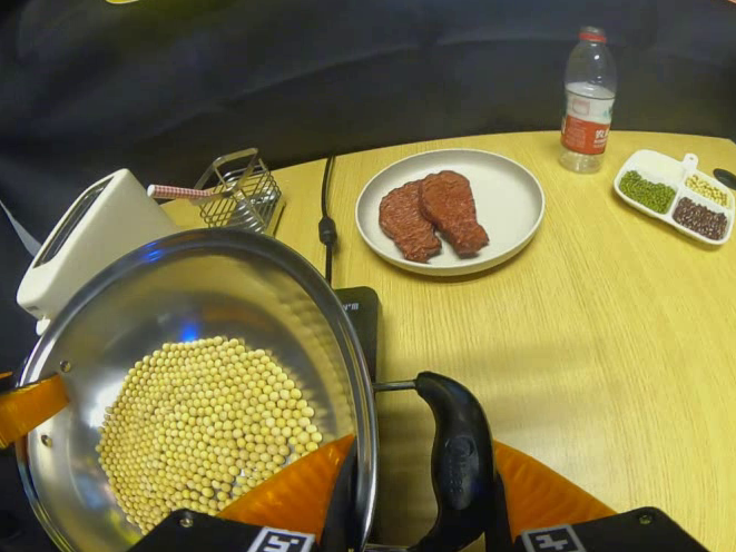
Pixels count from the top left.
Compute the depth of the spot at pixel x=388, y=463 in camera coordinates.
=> Approximately 237 mm.
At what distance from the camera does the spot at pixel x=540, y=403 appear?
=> Approximately 243 mm.
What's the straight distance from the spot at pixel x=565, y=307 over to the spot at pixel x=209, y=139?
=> Approximately 595 mm.
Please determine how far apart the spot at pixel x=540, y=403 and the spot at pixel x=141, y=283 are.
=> Approximately 322 mm.
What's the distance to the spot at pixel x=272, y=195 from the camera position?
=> Approximately 481 mm.
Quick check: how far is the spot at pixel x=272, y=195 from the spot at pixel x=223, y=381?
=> Approximately 341 mm.
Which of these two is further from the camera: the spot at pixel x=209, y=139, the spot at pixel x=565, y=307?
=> The spot at pixel x=209, y=139.
